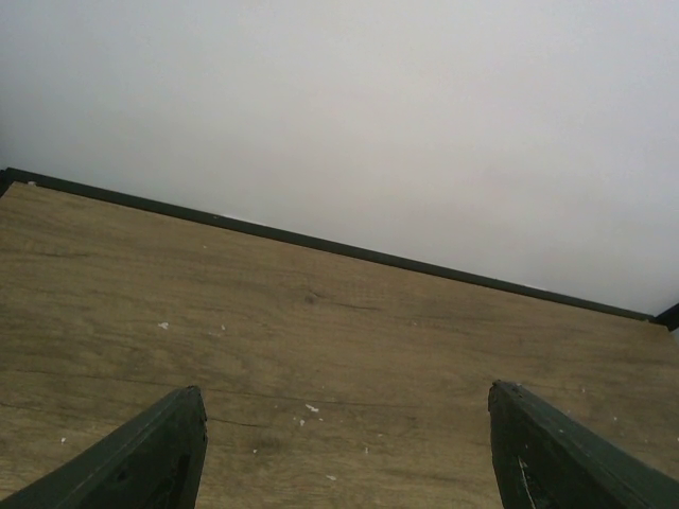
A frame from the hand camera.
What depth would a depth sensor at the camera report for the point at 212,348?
From the viewpoint of this photo, the point at 212,348 is 45.3 centimetres away.
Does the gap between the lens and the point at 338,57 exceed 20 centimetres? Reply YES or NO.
YES
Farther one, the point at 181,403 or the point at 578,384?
From the camera's viewpoint, the farther of the point at 181,403 and the point at 578,384 is the point at 578,384.
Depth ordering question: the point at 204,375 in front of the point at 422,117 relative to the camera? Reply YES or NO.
YES
